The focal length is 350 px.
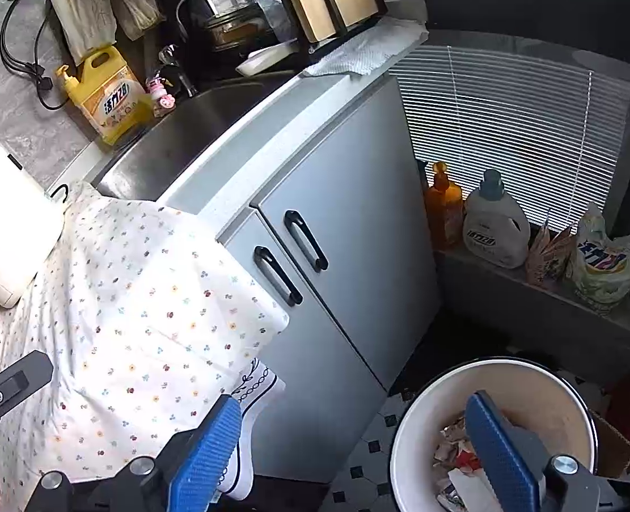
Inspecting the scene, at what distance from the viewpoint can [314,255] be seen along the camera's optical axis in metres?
0.510

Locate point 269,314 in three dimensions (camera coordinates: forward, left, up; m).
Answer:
(0.396, 0.053, -0.067)

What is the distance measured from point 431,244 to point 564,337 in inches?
17.85

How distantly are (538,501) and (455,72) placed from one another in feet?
2.323

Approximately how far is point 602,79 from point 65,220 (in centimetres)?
95.2

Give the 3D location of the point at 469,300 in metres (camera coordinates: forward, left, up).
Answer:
(0.926, -0.442, -0.120)

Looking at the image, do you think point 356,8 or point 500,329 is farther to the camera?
point 500,329

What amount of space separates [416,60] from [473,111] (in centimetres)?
15.7

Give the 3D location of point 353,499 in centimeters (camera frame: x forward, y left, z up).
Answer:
(86.9, -10.2, -73.8)

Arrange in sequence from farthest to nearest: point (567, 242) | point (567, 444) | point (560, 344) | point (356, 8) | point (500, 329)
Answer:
point (500, 329) → point (560, 344) → point (567, 242) → point (356, 8) → point (567, 444)

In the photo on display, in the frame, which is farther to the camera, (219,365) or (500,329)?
(500,329)

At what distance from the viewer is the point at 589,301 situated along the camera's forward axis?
0.586 meters

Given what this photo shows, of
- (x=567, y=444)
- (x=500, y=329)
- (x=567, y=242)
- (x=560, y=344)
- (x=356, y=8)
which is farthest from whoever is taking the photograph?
(x=500, y=329)

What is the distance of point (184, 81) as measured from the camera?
62.8cm

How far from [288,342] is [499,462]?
0.469 metres

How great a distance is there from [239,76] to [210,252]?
1.390 ft

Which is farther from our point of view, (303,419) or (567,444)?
(303,419)

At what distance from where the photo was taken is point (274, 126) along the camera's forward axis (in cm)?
38.8

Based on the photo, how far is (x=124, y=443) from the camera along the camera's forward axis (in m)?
0.291

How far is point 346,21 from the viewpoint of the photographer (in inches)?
17.36

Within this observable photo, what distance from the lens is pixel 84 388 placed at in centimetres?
26.4

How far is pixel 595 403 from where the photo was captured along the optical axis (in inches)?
29.31

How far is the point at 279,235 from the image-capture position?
445mm
